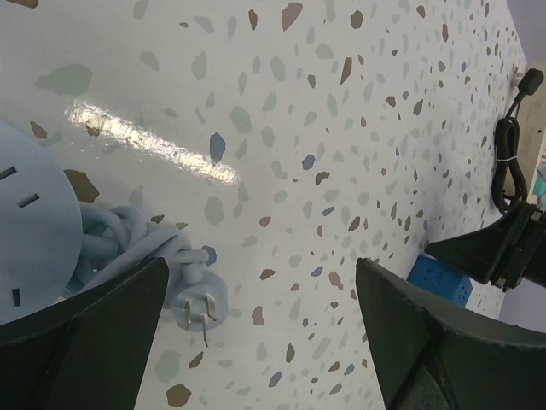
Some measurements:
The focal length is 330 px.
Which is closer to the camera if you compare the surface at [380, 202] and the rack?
I can't spot any rack.

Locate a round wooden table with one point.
I don't see the round wooden table anywhere in the frame.

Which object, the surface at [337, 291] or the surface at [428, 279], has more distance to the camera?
The surface at [428, 279]

